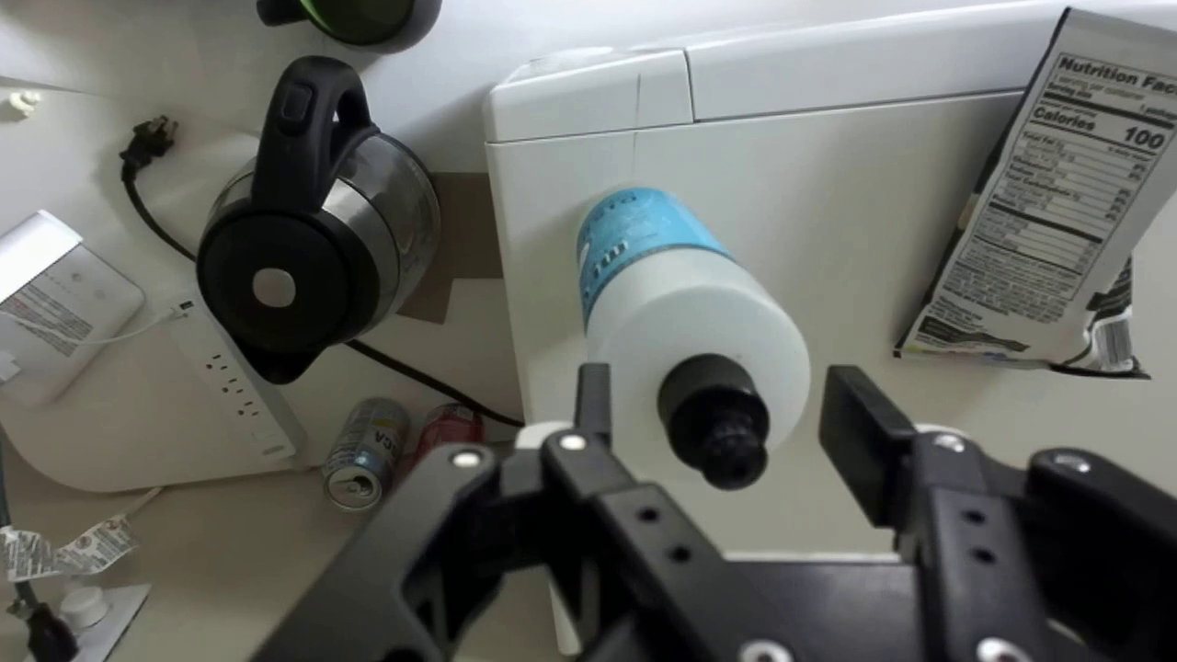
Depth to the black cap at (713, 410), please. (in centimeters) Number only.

17.4

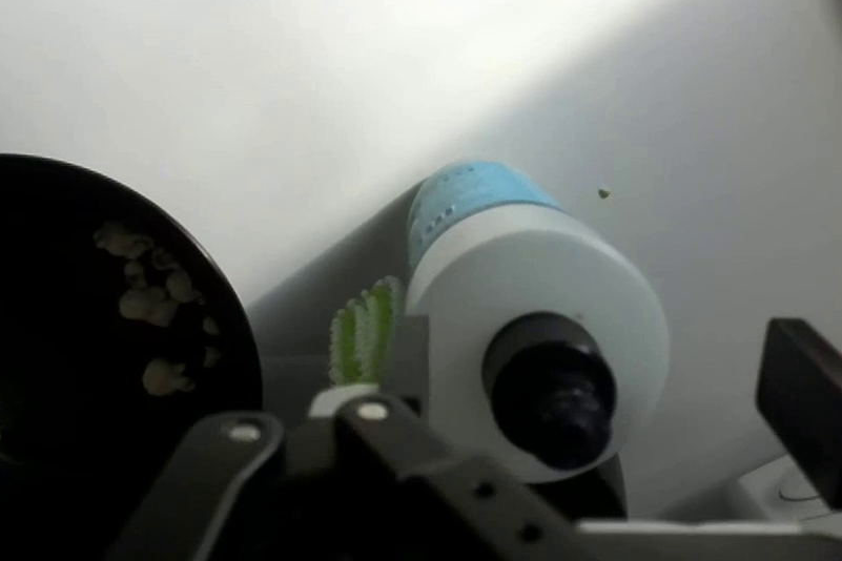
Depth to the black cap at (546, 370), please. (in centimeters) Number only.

15.2

